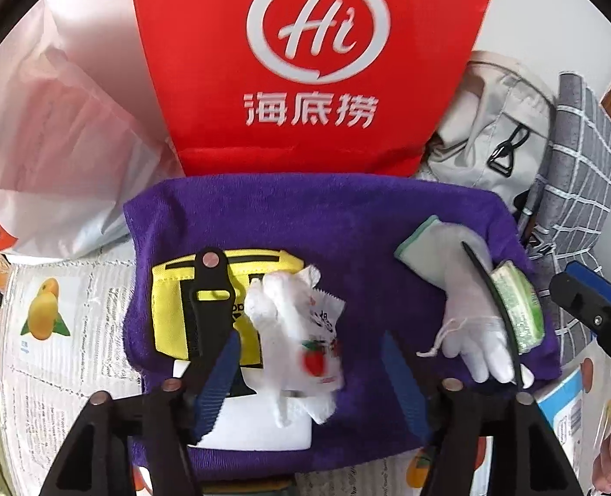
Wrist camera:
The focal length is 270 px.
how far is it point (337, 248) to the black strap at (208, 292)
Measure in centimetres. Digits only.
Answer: 11.2
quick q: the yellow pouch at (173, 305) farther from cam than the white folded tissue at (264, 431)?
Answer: yes
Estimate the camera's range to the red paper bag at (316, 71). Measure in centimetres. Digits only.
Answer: 14.8
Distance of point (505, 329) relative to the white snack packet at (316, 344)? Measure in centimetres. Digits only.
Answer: 14.2
